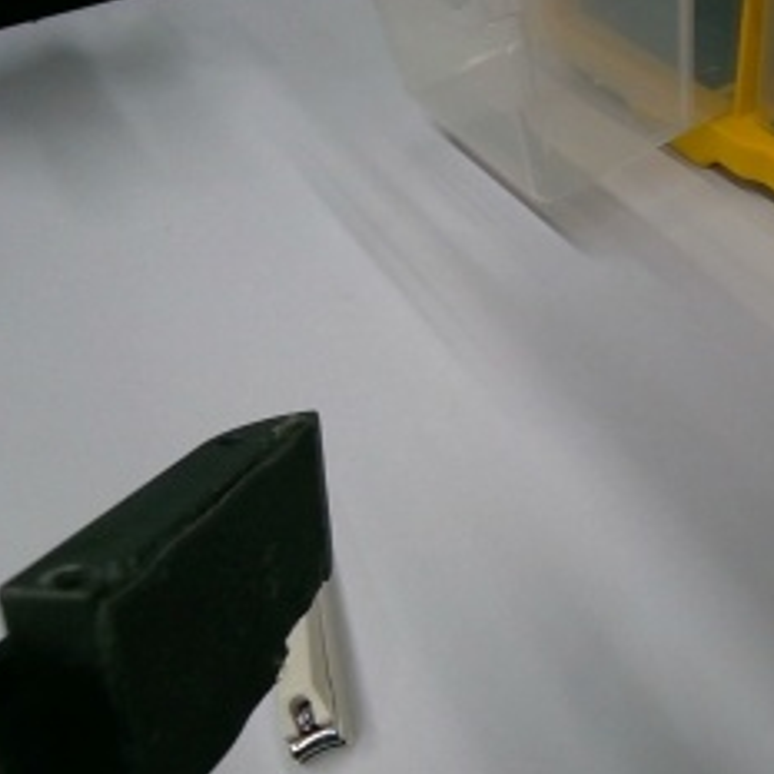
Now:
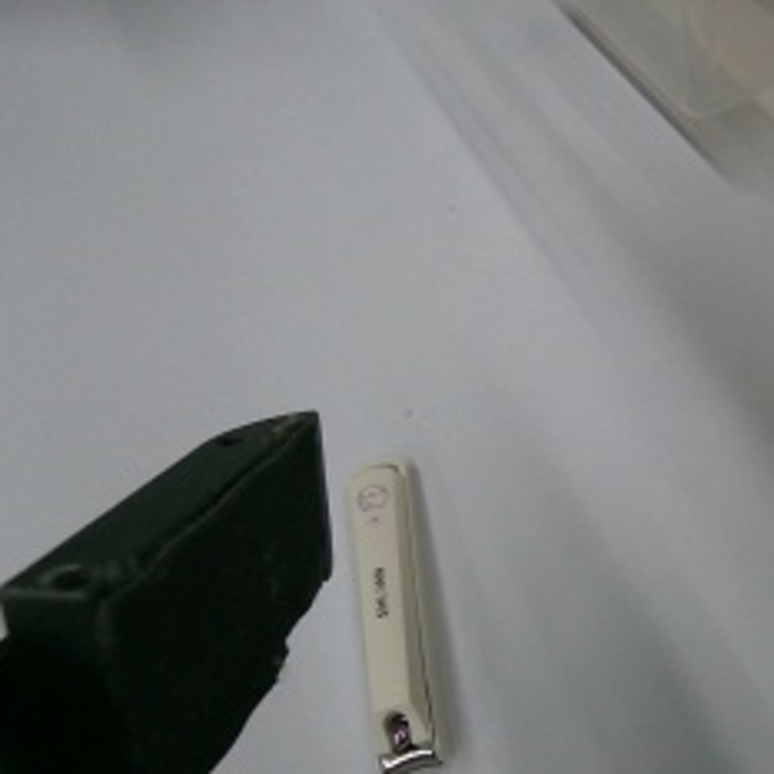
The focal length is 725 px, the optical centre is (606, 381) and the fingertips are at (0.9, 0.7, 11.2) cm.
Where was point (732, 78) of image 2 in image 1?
[574, 165]
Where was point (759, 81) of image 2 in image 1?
[599, 167]
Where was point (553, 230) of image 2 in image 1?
[436, 305]
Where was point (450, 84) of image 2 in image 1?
[344, 197]
